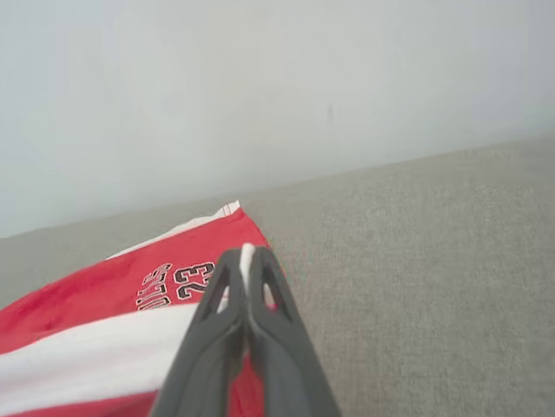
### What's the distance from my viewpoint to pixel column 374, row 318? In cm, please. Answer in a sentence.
In this image, the depth of pixel column 374, row 318 is roughly 22.3 cm.

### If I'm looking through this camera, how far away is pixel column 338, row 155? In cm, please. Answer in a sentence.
The range from the camera to pixel column 338, row 155 is 52.7 cm.

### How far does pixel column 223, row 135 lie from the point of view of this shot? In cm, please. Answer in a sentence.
The scene depth at pixel column 223, row 135 is 54.3 cm.

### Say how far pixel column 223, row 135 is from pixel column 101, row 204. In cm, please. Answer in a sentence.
Pixel column 223, row 135 and pixel column 101, row 204 sit about 26.3 cm from each other.

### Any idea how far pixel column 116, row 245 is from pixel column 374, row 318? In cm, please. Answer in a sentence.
Between pixel column 116, row 245 and pixel column 374, row 318, the distance is 27.9 cm.

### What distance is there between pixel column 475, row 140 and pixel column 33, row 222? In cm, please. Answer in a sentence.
Measured in 3D, the distance from pixel column 475, row 140 to pixel column 33, row 222 is 71.9 cm.

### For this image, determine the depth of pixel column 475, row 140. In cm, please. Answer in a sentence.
From the lens, pixel column 475, row 140 is about 48.2 cm away.

